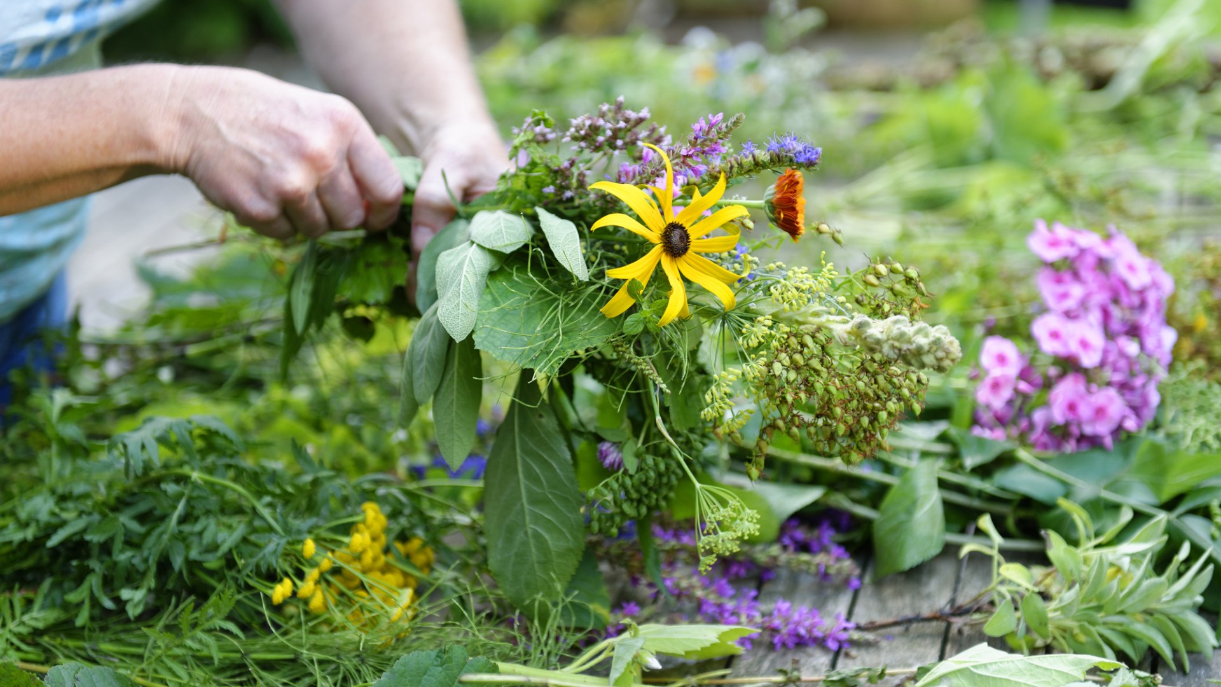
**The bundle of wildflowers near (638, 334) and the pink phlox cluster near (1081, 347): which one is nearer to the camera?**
the bundle of wildflowers

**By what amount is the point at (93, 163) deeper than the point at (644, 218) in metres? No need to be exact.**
about 0.09 meters

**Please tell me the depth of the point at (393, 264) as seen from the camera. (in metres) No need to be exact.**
about 0.70 meters

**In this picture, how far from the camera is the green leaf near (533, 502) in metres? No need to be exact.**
about 0.63 meters

